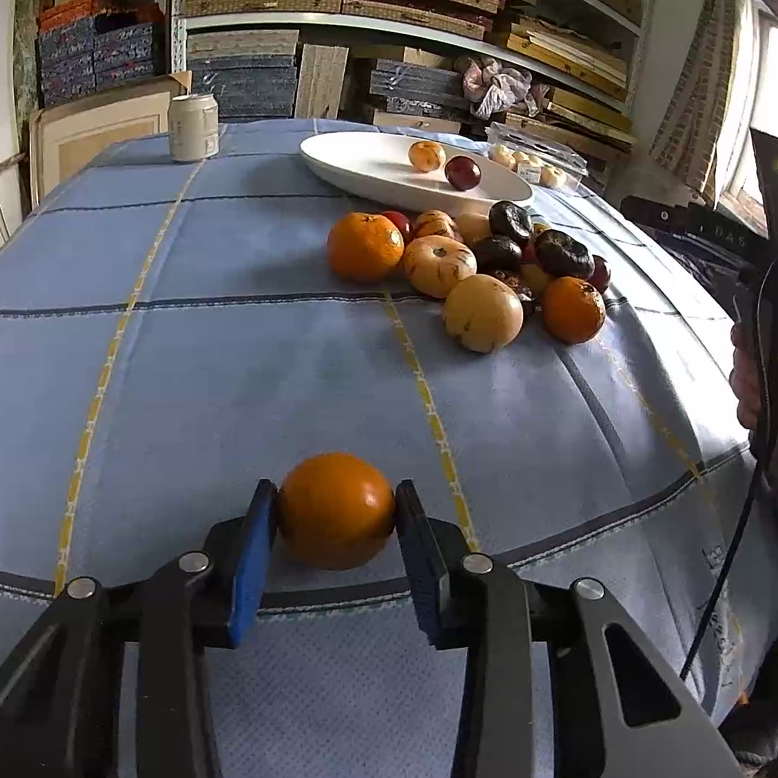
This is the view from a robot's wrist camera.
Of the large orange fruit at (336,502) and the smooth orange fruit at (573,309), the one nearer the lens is the large orange fruit.
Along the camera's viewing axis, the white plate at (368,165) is 397 mm out.
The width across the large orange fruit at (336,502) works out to 34 mm.
